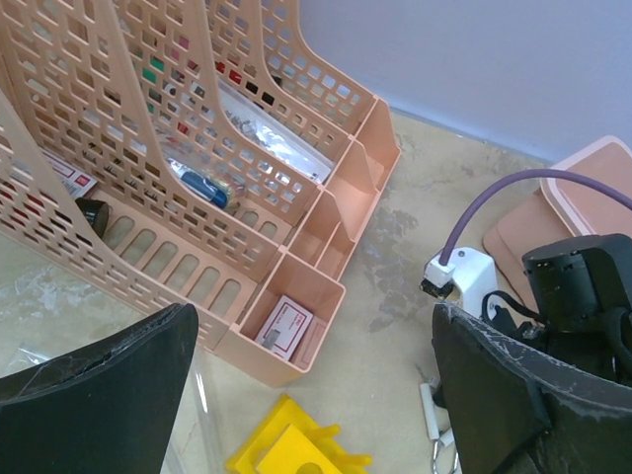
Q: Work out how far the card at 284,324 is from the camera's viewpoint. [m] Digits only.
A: 0.411
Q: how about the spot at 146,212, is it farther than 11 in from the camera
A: yes
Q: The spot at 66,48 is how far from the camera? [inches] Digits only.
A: 11.1
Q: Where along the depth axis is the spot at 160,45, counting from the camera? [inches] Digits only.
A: 14.1
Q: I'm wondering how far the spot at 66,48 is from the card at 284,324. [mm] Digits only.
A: 277
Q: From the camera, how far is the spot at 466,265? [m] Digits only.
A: 0.352
